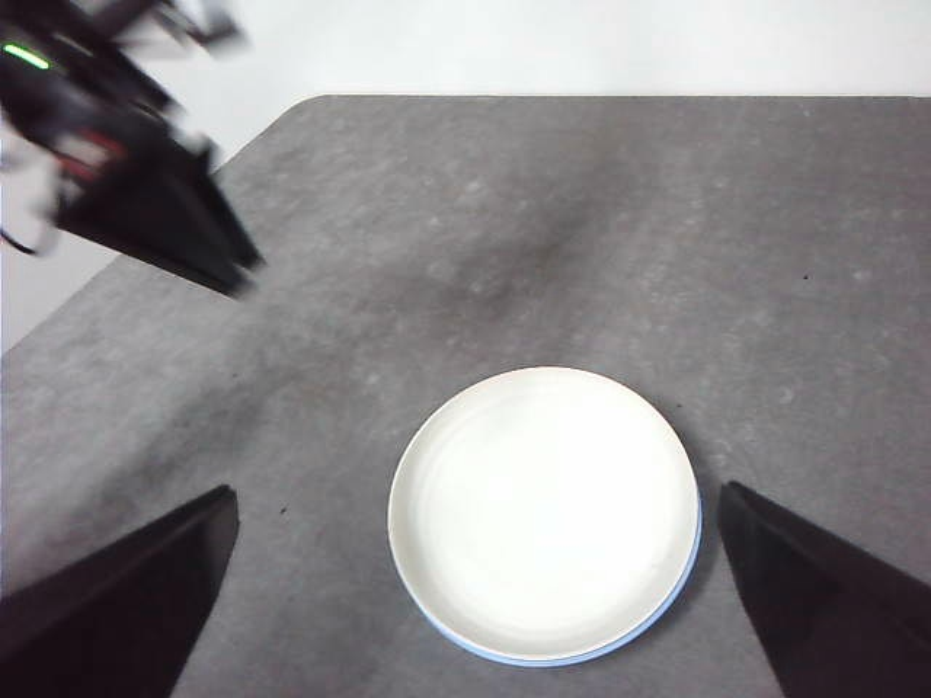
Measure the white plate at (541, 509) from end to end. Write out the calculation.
Real size: about 20.3 cm
Endpoints: (404, 587), (684, 447)
Size in the image = sqrt((684 - 404)^2 + (587 - 447)^2) = 313 px
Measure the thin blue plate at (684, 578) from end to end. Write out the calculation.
Real size: about 20.2 cm
Endpoints: (399, 575), (690, 459)
Size in the image = sqrt((690 - 399)^2 + (575 - 459)^2) = 313 px
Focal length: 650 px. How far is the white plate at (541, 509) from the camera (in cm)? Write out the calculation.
Distance = focal length * real size / size in the image = 650 * 20.3 / 313 = 42.2 cm
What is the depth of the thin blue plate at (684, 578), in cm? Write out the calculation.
Distance = focal length * real size / size in the image = 650 * 20.2 / 313 = 41.9 cm
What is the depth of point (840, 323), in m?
0.503
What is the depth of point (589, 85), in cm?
83.8
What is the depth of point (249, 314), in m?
0.693
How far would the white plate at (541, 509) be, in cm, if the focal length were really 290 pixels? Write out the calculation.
Distance = focal length * real size / size in the image = 290 * 20.3 / 313 = 18.8 cm
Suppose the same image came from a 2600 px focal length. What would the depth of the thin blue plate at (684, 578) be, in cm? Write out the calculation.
Distance = focal length * real size / size in the image = 2600 * 20.2 / 313 = 167.8 cm
